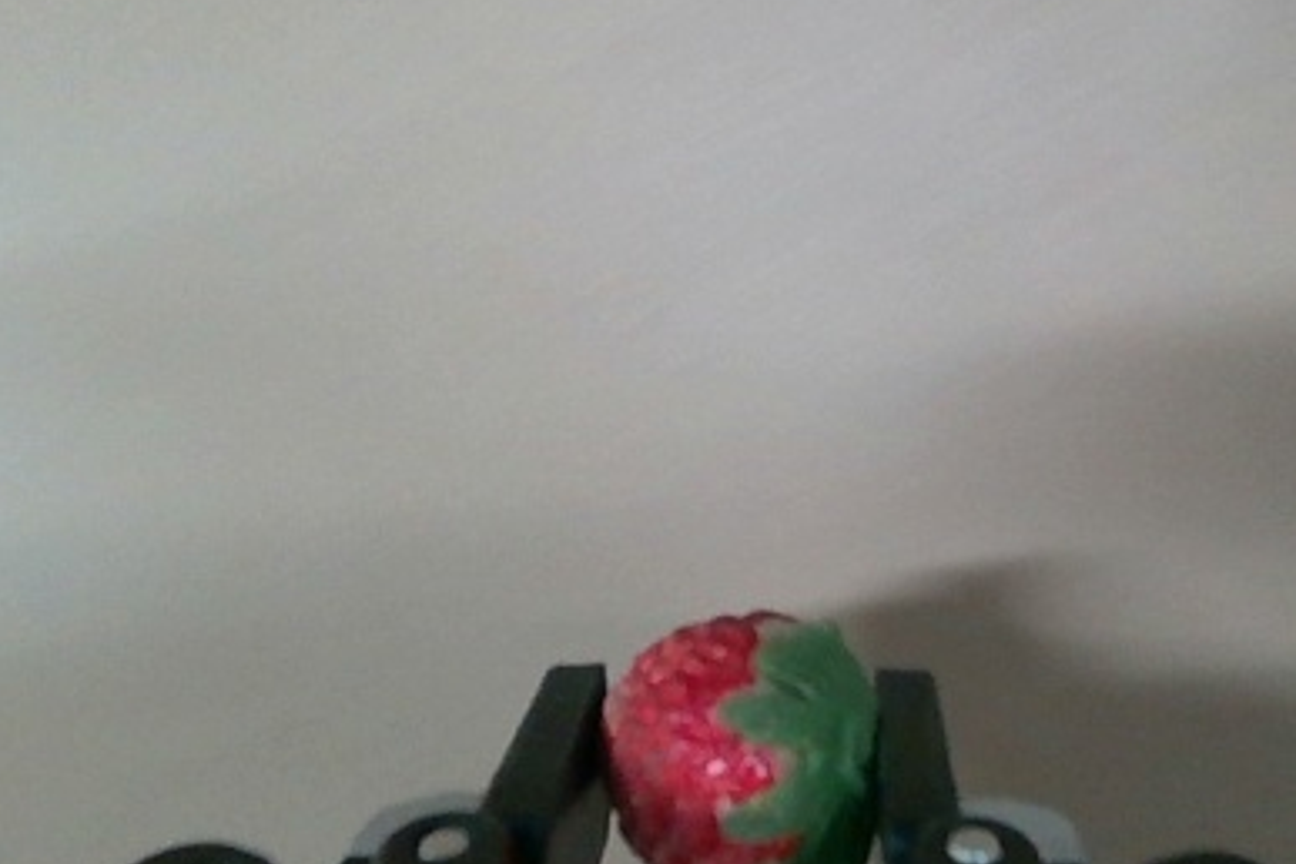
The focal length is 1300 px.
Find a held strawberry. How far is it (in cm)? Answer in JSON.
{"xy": [735, 761], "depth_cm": 12.4}
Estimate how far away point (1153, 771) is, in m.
0.190
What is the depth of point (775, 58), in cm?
20.1
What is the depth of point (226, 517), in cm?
23.3
